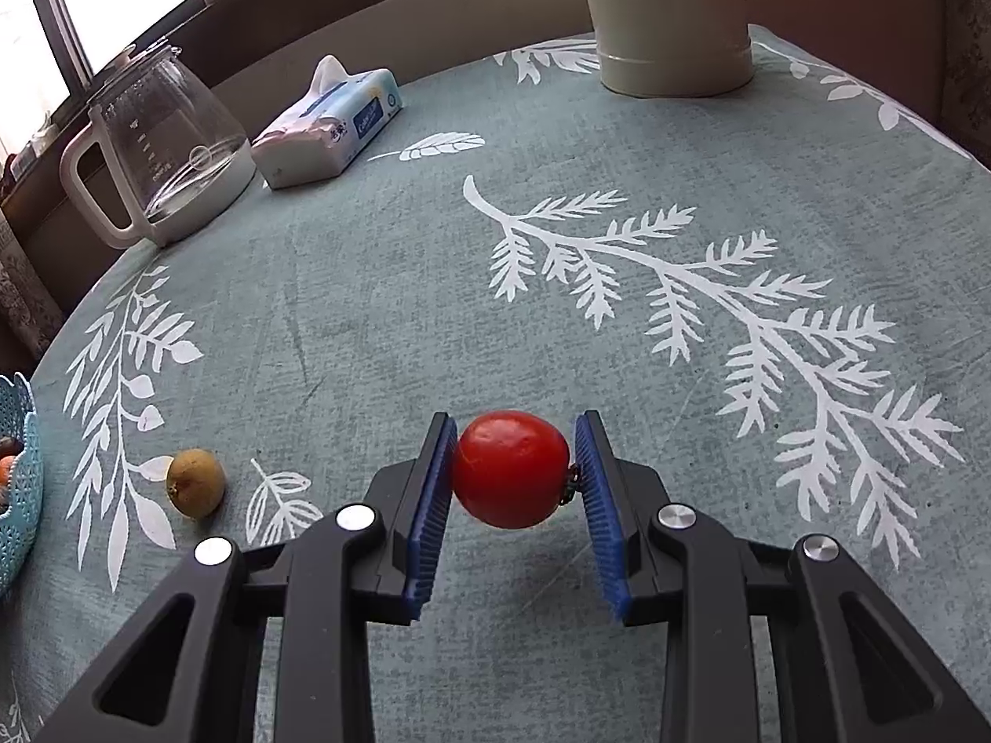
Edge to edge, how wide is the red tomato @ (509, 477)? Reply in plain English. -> A gripper closing on the red tomato @ (509, 477) needs an opening of about 26 millimeters.
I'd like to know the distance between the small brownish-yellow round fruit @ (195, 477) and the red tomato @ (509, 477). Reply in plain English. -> The distance from the small brownish-yellow round fruit @ (195, 477) to the red tomato @ (509, 477) is 135 millimeters.
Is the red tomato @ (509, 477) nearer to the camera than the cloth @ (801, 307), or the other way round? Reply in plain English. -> Weighing the cloth @ (801, 307) against the red tomato @ (509, 477) for camera distance, the nearer is the red tomato.
